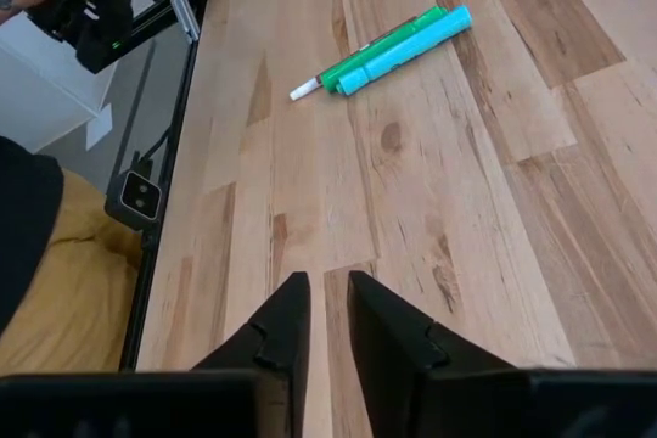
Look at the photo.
To shift a digital zoom from framing the teal marker at (x=455, y=22) to framing the green marker at (x=329, y=78), which horizontal direction must the view pan in the image, left or right?
Answer:
left
Scanning the photo from the right edge inward, does the teal marker at (x=455, y=22) show up later than the green marker at (x=329, y=78)?
Answer:
no
